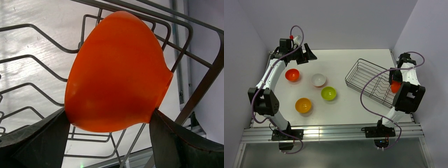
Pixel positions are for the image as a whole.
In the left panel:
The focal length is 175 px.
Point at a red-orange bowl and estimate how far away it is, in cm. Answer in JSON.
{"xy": [116, 72], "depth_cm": 11.2}
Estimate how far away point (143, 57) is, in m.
0.116
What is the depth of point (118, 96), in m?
0.115
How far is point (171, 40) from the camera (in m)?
0.248
